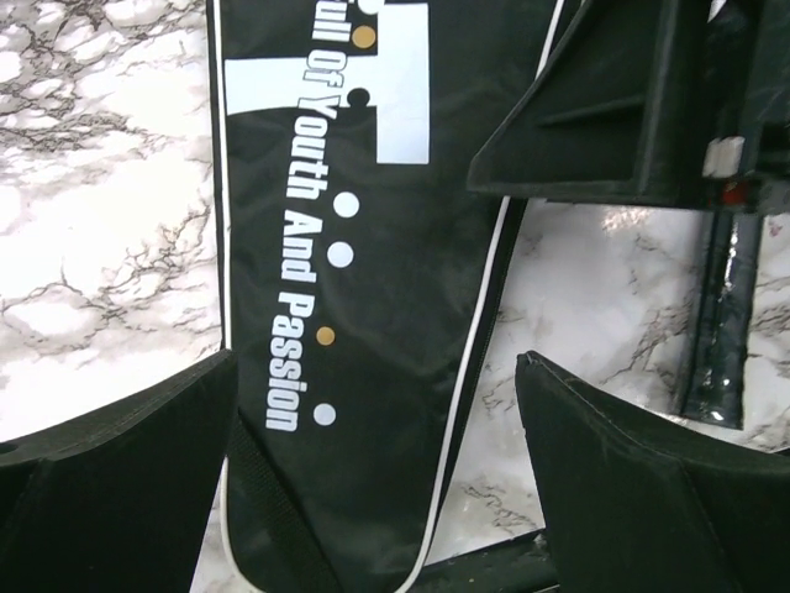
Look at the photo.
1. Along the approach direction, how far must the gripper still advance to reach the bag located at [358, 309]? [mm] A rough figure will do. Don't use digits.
sixty-three millimetres
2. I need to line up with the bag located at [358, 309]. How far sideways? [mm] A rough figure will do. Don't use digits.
left twelve millimetres
